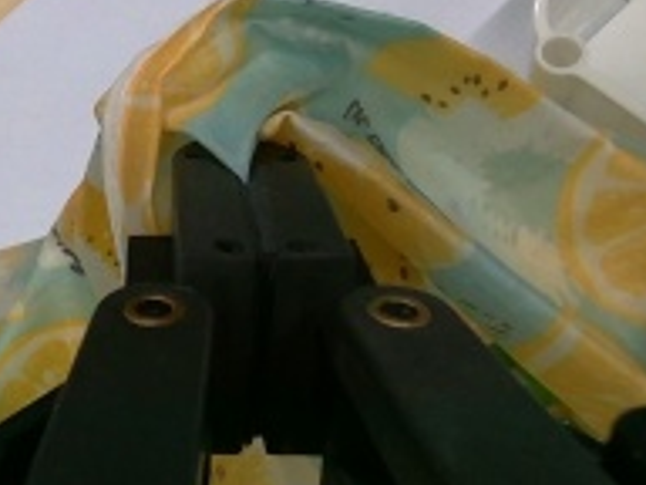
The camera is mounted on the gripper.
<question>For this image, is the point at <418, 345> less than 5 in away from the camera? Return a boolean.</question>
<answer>True</answer>
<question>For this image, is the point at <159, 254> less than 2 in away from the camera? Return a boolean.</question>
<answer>False</answer>
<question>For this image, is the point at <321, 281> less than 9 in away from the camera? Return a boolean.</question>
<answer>True</answer>
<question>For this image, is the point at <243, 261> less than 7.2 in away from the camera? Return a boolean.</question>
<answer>True</answer>
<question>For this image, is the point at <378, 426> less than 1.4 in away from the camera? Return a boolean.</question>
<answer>False</answer>
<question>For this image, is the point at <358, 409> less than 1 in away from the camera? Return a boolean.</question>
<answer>False</answer>
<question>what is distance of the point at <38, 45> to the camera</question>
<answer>13.1 in.</answer>
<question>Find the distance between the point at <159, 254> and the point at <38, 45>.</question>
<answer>11.0 in.</answer>
